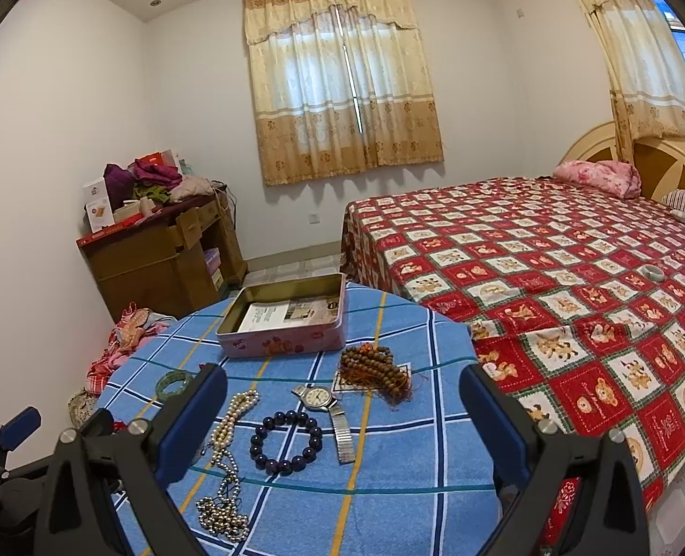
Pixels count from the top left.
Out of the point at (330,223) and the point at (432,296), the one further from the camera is the point at (330,223).
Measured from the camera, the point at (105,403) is 31.4 cm away.
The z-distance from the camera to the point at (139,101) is 154.9 cm.
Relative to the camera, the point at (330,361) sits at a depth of 38.3 cm.
